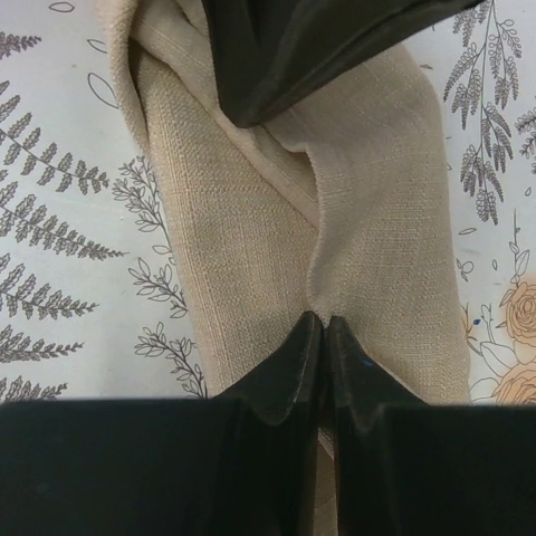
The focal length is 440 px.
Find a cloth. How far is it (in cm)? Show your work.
Position in the image: (316, 209)
Edges: (167, 214), (446, 182)
Size in pixels = √((446 - 167)² + (214 - 182)²) = 281 px
Physical size ≈ 9.0 cm
Distance = focal length · physical size / size in pixels = 440 · 9.0 / 281 = 14.1 cm
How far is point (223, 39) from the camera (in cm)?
11.1
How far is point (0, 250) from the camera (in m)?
0.13
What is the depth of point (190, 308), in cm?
13.9
